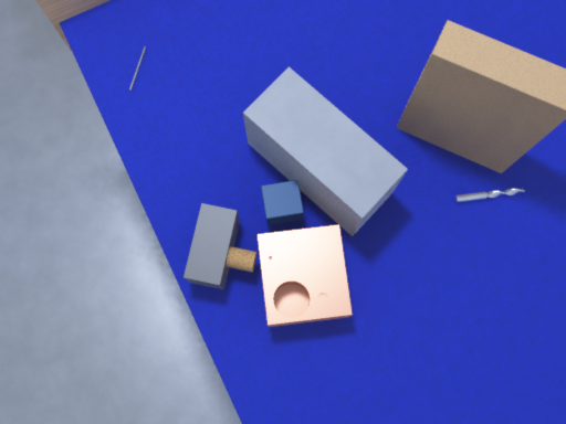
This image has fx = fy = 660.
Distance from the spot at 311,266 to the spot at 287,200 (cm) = 10.1
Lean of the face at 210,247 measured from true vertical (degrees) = 90
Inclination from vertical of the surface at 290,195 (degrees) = 90
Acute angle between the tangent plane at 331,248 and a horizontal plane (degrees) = 0
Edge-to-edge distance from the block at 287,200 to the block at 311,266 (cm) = 2.3
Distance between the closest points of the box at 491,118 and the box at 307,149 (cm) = 8.1
